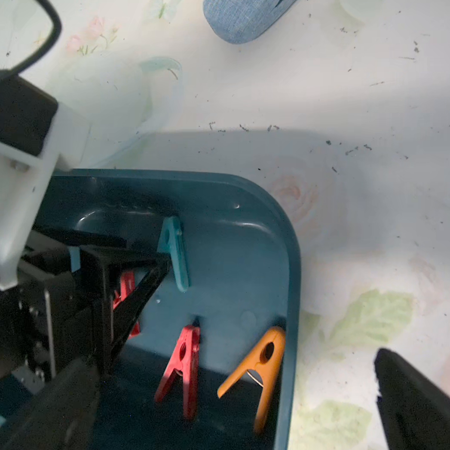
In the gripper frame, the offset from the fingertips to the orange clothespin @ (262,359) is 2.2 cm right, 8.4 cm down and 6.5 cm forward.
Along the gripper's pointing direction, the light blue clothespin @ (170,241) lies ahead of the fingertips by 13.2 cm.
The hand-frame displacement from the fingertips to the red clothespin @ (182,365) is 3.4 cm left, 10.3 cm down and 7.5 cm forward.
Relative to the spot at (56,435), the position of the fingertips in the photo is higher.
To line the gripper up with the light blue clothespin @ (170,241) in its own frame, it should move 4.7 cm left and 4.3 cm down.
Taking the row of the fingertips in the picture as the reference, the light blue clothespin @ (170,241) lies above it.
